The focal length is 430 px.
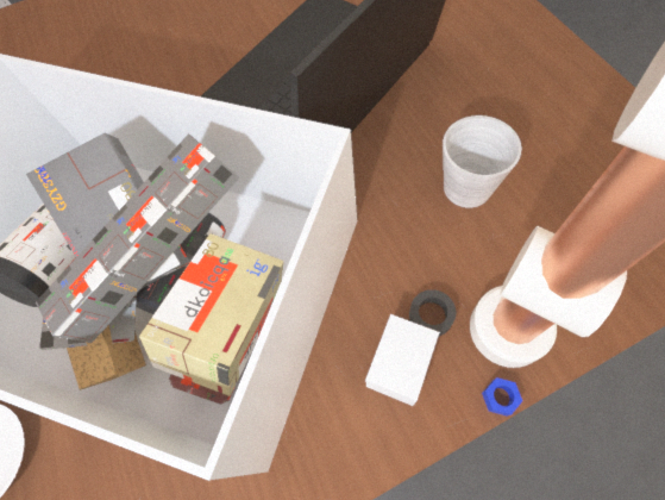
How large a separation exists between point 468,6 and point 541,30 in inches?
4.94

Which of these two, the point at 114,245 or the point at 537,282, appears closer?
the point at 537,282

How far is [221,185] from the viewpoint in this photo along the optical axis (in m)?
0.405

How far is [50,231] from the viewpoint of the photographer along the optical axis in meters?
0.458

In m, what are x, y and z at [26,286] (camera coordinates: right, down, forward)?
(-0.296, 0.035, 0.431)

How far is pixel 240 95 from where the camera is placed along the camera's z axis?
25.36 inches

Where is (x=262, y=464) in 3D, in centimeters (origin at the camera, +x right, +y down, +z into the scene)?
(-6.5, 20.1, 40.4)

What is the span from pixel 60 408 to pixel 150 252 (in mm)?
139

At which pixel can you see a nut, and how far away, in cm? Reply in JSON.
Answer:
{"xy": [510, 392], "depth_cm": 43.3}

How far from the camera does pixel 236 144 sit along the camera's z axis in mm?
474

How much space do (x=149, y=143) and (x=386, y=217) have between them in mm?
305

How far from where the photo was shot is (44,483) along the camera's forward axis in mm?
448

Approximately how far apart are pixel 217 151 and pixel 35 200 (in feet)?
0.843

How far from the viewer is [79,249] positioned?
0.419 m

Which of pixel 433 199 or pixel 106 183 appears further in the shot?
pixel 433 199

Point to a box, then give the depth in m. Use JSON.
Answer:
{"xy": [214, 314], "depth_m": 0.365}

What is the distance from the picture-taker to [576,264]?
0.273m

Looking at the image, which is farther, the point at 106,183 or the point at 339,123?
the point at 339,123

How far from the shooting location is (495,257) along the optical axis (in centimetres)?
51.0
